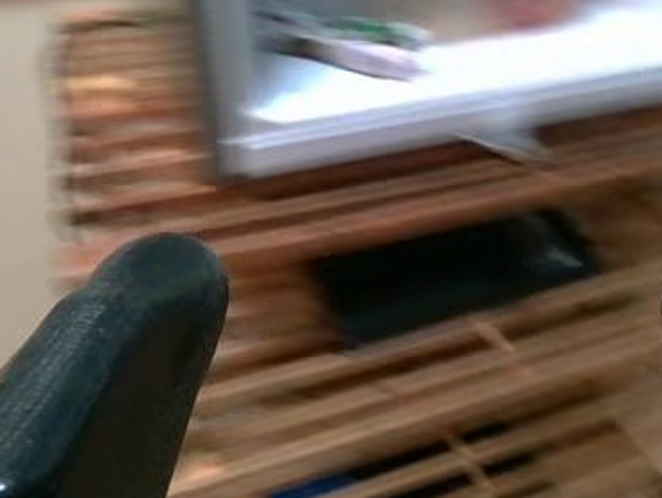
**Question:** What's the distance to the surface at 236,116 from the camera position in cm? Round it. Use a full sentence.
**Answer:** Relative to the camera, the surface at 236,116 sits at a depth of 47 cm.

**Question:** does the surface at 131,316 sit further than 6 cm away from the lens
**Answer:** Yes.

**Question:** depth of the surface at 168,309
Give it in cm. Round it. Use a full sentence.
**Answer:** In this image, the depth of the surface at 168,309 is roughly 8 cm.

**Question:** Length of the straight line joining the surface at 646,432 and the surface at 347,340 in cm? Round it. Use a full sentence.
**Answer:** From the surface at 646,432 to the surface at 347,340 it is 44 cm.

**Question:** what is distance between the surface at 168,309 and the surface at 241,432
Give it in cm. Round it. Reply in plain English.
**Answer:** Straight-line distance, the surface at 168,309 to the surface at 241,432: 51 cm.

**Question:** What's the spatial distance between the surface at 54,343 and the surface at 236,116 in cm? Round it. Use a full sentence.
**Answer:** The surface at 54,343 and the surface at 236,116 are 41 cm apart.

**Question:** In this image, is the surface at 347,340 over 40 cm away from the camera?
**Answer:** Yes.

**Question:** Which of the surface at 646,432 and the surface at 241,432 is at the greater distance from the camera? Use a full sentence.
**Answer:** Ranking the surface at 646,432 and the surface at 241,432 by depth, the farther comes out as the surface at 646,432.

